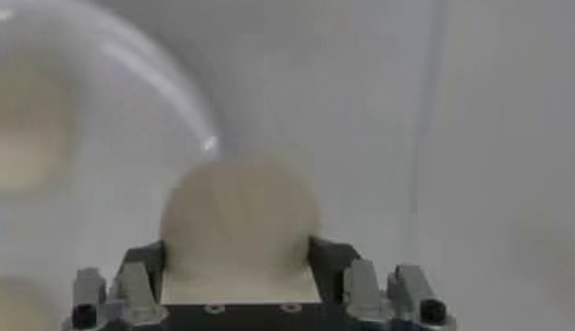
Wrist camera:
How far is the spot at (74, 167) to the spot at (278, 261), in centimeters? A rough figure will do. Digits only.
19
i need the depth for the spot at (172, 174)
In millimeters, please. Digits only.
384
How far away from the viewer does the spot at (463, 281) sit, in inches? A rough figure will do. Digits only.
22
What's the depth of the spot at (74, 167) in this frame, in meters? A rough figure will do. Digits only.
0.35
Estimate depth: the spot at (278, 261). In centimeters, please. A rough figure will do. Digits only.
24
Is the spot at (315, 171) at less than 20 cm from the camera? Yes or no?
no
